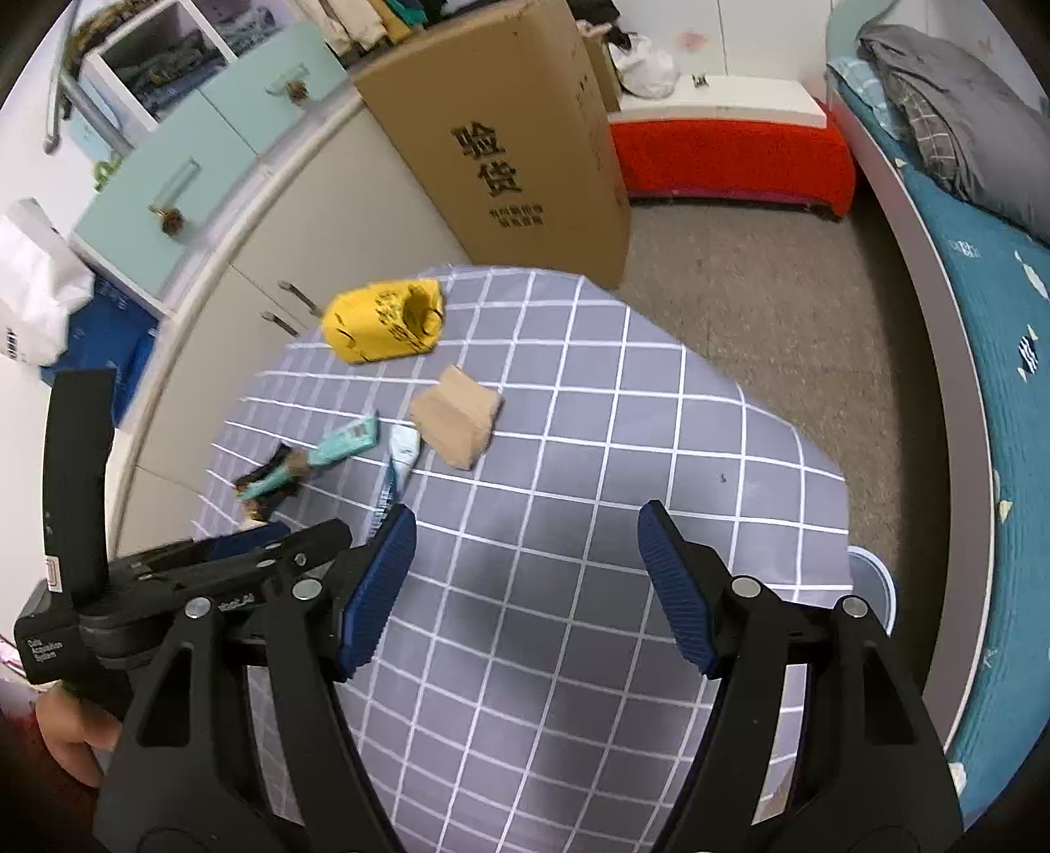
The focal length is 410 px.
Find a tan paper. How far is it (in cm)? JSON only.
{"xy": [453, 416], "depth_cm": 24.9}
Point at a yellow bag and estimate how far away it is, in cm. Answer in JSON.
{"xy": [380, 321], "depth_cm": 27.6}
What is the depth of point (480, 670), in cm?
19.3
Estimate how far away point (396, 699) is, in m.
0.197
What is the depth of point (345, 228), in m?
0.762
